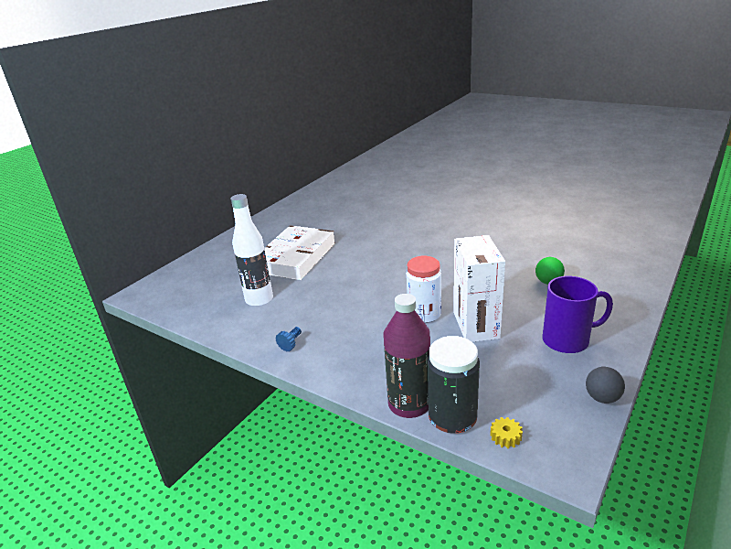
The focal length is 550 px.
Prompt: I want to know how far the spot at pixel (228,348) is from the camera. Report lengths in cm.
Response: 103.8 cm.

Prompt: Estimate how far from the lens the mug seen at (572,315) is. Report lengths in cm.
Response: The depth is 91.5 cm.

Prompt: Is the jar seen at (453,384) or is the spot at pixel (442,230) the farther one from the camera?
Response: That would be the spot at pixel (442,230).

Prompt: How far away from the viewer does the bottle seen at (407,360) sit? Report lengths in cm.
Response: 79.5 cm or so.

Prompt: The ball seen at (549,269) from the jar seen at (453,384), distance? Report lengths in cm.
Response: ~45.3 cm

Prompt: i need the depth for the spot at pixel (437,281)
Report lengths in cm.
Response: 101.6 cm or so.

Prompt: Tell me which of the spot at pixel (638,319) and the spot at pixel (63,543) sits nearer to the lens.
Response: The spot at pixel (638,319) is the nearer one.

